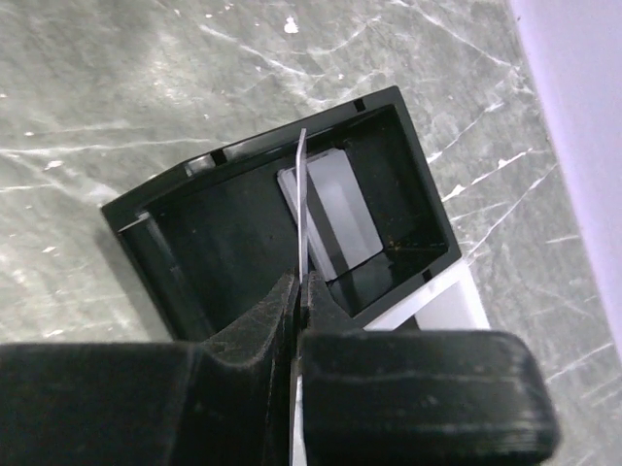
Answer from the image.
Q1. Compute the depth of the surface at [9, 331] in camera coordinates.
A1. ~20.4cm

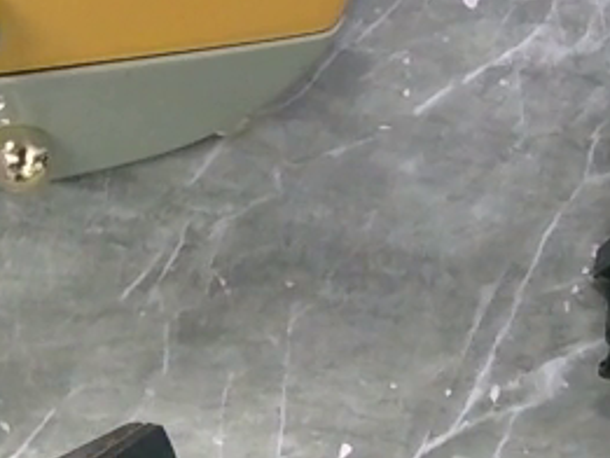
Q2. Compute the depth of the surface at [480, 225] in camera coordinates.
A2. ~39.9cm

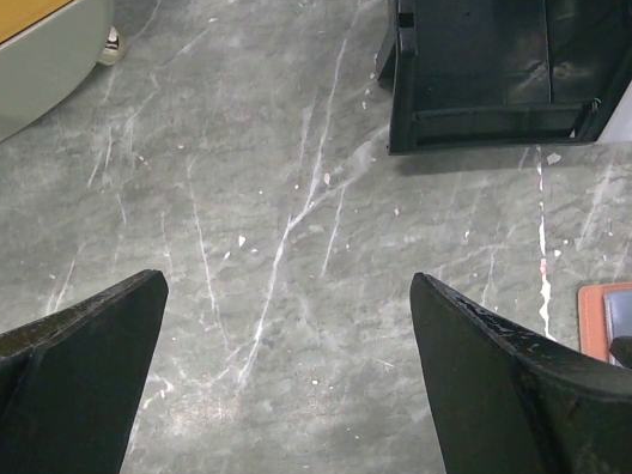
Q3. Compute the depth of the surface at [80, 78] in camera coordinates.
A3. ~26.2cm

